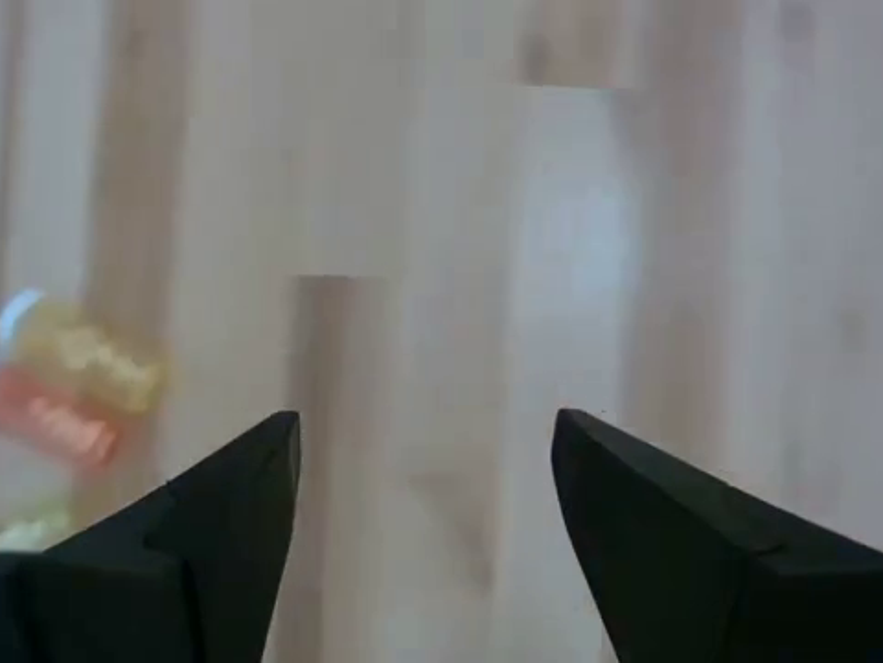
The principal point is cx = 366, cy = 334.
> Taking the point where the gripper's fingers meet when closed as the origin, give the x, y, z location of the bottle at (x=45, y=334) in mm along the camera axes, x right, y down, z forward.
(-150, -19, 142)
